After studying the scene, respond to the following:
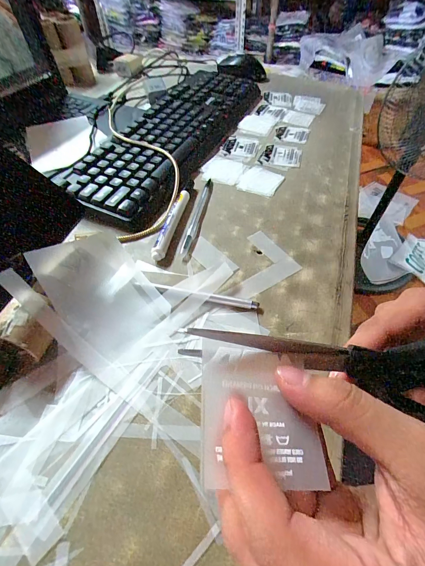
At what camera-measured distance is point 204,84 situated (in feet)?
1.764

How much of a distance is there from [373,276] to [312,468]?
1313 millimetres

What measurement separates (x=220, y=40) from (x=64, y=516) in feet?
9.582

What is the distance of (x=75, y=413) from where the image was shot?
0.677ft

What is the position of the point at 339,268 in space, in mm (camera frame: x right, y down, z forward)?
(133, -15, 295)

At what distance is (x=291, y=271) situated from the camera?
29.3 centimetres

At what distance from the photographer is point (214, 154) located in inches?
17.38

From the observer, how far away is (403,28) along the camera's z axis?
72.66 inches

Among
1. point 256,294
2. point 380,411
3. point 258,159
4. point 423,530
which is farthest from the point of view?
point 258,159

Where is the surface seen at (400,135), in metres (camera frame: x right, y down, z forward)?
(1.282, -1.003, 1.917)

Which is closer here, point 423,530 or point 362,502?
point 423,530

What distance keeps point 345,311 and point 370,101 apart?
7.128 ft

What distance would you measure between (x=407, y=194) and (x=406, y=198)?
0.048 m

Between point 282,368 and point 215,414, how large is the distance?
3.5cm

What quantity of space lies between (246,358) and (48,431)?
0.165 meters

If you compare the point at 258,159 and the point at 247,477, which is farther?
the point at 258,159

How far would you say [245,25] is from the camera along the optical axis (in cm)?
212.7

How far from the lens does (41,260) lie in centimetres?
23.9

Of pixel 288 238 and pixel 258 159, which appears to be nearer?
pixel 288 238

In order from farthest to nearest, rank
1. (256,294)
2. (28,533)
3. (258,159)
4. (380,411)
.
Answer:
1. (258,159)
2. (256,294)
3. (28,533)
4. (380,411)

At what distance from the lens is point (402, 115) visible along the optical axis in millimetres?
1813

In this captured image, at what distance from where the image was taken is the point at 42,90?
20.12 inches

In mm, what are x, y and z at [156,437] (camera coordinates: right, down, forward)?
(-39, 108, 197)
